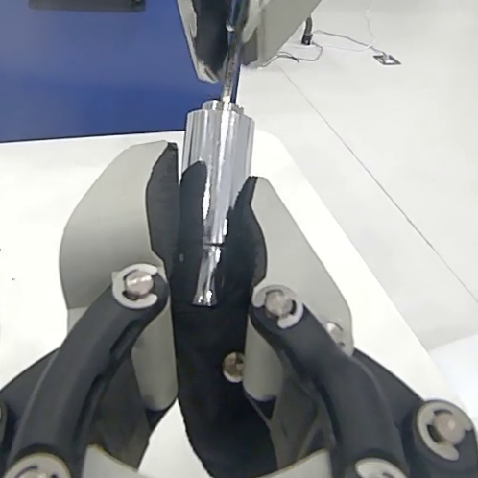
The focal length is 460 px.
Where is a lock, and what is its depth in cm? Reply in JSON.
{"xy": [218, 172], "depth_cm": 11.2}
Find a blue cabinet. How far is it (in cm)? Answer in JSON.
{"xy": [56, 39], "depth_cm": 58.5}
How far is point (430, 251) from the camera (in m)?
1.413
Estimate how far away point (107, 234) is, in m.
0.095
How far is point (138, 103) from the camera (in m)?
0.651
